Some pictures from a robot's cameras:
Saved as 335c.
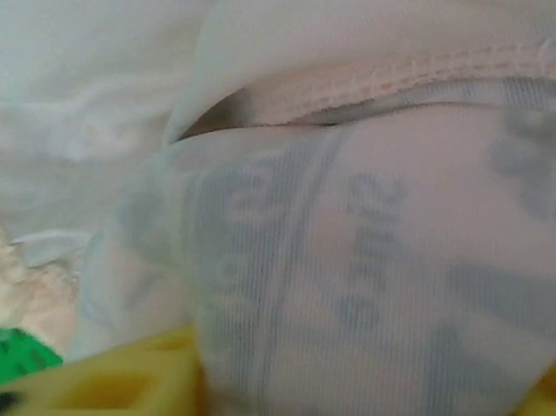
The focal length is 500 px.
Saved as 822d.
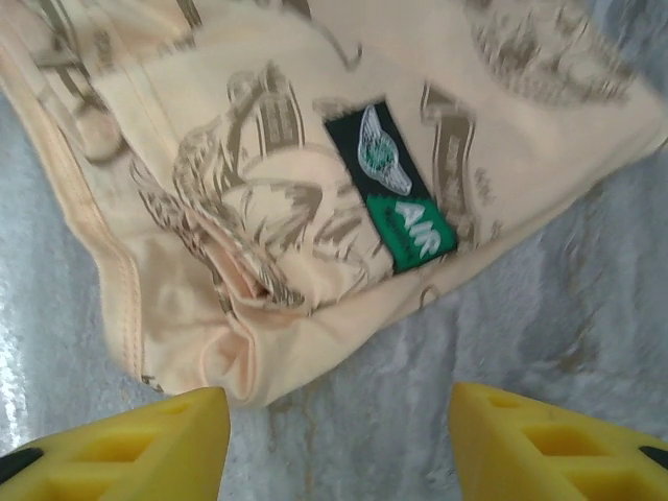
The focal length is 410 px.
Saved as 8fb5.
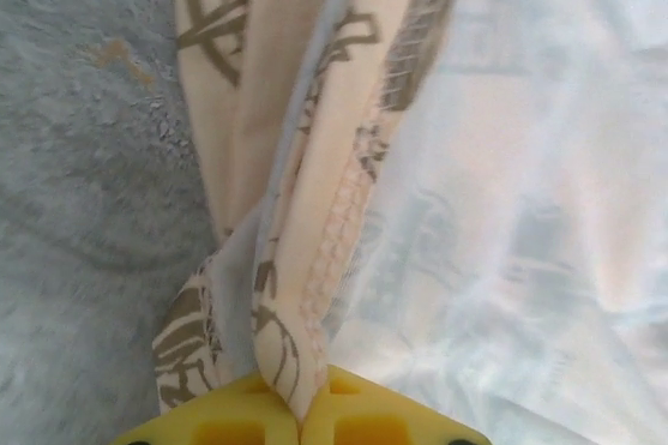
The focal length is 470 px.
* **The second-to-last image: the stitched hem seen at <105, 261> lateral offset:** left 3 inches
